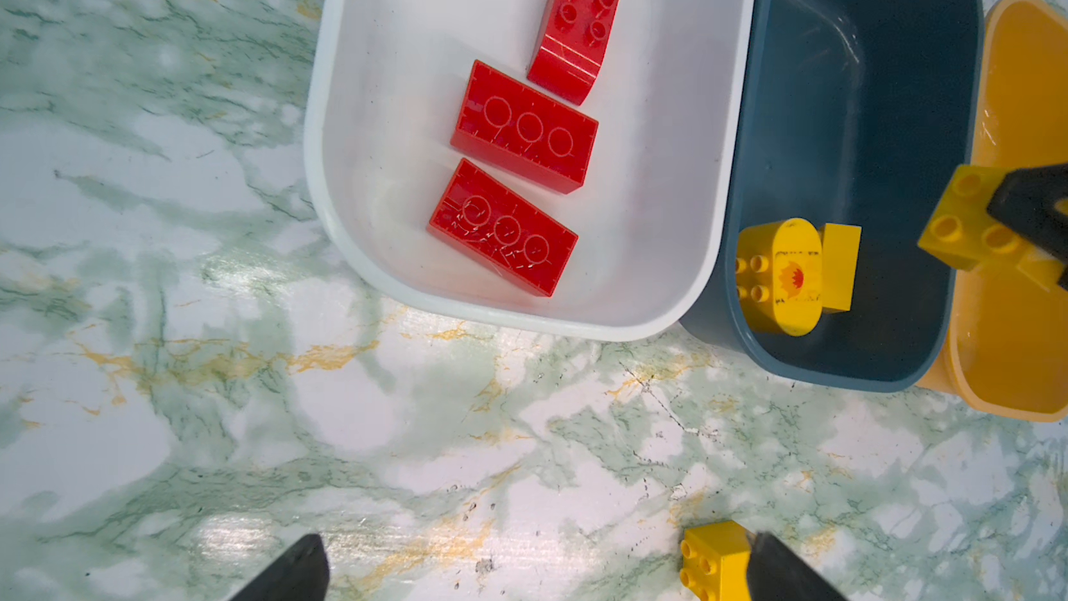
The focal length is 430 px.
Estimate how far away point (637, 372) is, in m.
0.25
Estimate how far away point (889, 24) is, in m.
0.28
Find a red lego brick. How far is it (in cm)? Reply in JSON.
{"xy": [518, 129], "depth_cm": 20.5}
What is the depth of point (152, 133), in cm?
17.3
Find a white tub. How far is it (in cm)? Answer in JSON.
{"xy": [420, 11], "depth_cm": 20.4}
